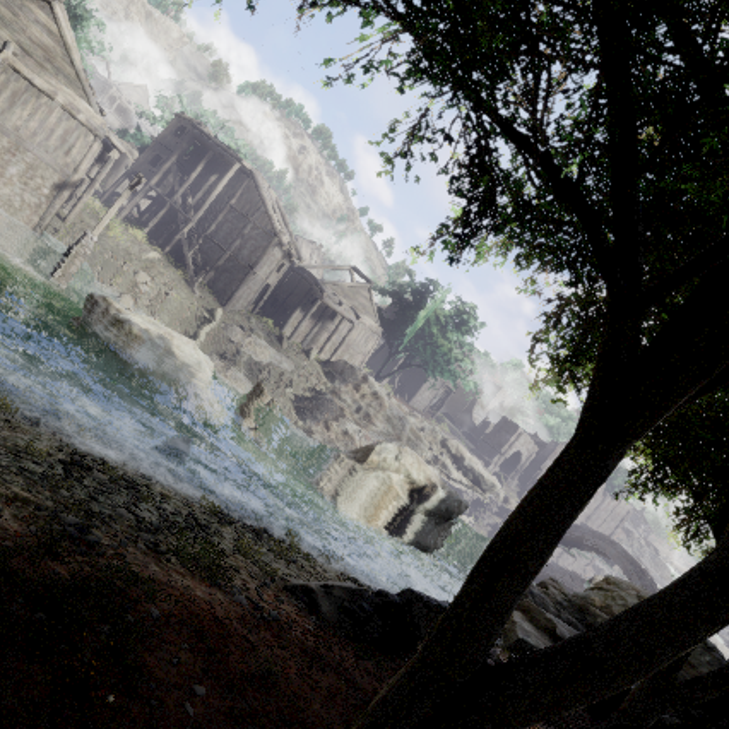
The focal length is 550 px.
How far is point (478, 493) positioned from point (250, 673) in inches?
1942

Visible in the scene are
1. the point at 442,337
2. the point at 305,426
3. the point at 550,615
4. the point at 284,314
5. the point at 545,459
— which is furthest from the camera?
the point at 545,459

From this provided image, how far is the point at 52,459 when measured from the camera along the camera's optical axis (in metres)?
7.70

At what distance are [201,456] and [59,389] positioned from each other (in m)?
4.59

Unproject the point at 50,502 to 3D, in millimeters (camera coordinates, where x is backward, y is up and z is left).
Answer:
(-6146, -1631, 3709)

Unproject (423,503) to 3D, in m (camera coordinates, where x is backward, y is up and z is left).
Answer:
(-25.17, -6.20, -2.50)

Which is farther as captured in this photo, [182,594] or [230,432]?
[230,432]

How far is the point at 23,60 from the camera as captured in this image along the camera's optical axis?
2098 cm

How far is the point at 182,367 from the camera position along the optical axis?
1959cm

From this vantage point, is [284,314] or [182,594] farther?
[284,314]

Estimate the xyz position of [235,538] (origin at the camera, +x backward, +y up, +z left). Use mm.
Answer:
(-9510, -3037, 2291)

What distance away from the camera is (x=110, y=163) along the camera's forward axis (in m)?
28.9

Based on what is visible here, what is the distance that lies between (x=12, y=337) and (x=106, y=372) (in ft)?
11.5

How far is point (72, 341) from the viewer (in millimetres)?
17355

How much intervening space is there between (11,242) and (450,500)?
2235 cm

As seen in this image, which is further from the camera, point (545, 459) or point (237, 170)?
point (545, 459)

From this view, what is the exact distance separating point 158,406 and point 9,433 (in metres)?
10.1

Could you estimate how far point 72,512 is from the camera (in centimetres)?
624

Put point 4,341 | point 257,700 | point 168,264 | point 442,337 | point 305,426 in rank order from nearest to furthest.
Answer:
point 257,700
point 4,341
point 305,426
point 168,264
point 442,337

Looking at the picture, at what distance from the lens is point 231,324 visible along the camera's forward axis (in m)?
36.4

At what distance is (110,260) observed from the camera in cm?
3001

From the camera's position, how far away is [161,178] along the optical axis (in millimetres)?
38369

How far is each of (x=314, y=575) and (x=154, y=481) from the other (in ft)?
11.4
